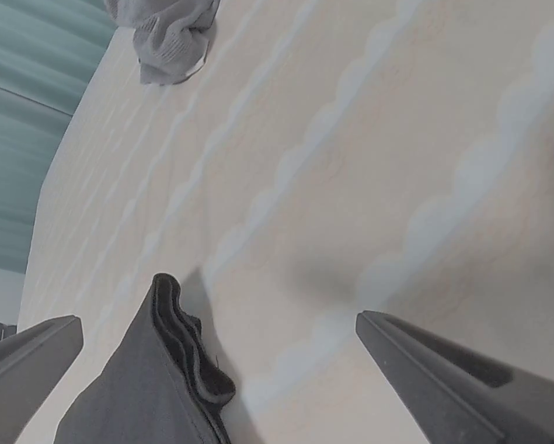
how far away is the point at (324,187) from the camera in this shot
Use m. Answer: 0.15 metres, roughly.
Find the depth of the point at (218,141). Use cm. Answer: Looks like 22 centimetres.
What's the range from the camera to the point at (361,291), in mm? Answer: Roughly 124 millimetres from the viewpoint.
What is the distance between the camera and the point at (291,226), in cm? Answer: I'd say 16 centimetres.
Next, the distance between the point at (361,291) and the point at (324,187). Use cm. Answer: approx 5 centimetres
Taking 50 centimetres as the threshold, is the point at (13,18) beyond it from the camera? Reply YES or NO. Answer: YES
